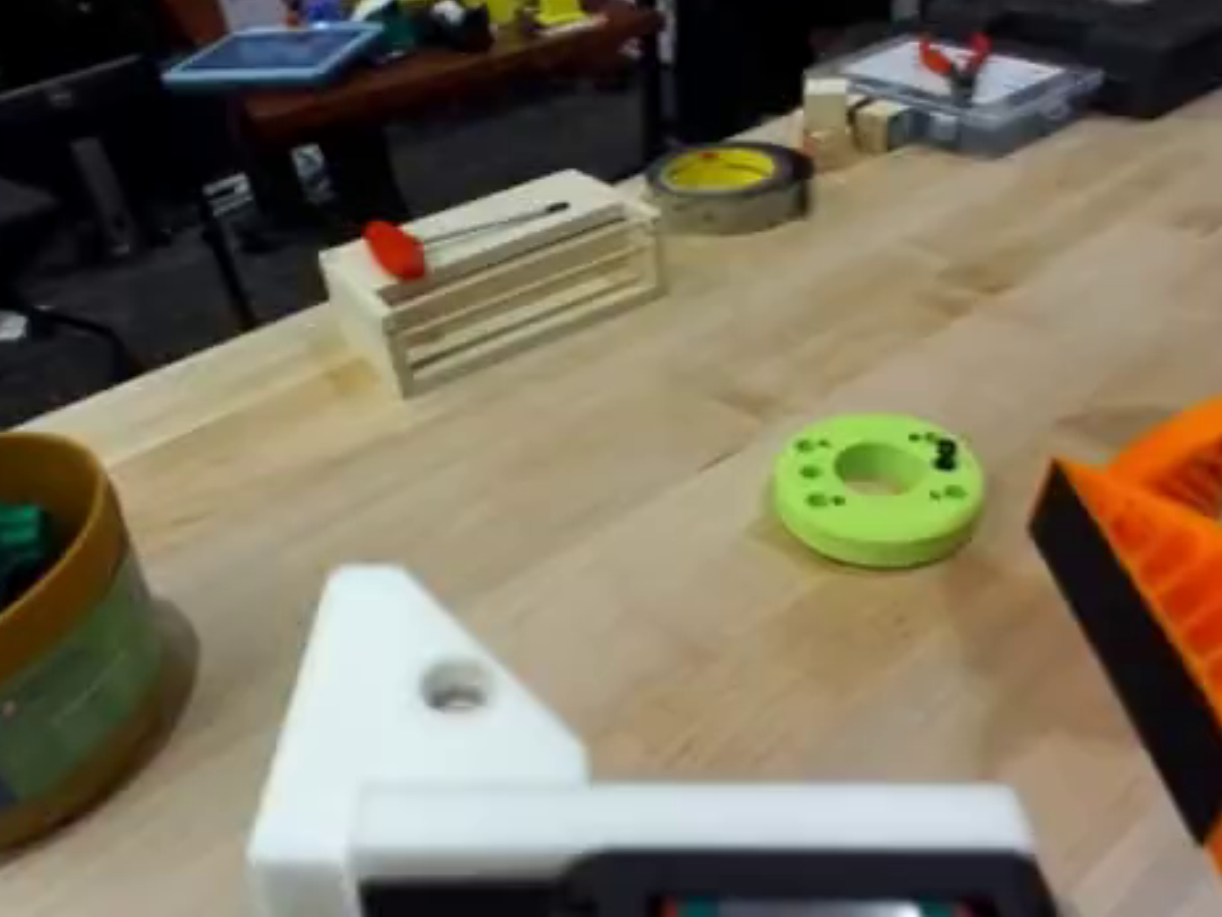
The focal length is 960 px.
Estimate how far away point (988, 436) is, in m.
0.459
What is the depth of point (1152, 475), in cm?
32.9
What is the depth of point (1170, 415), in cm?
45.5
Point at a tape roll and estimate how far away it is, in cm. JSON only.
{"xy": [730, 188], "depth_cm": 65.1}
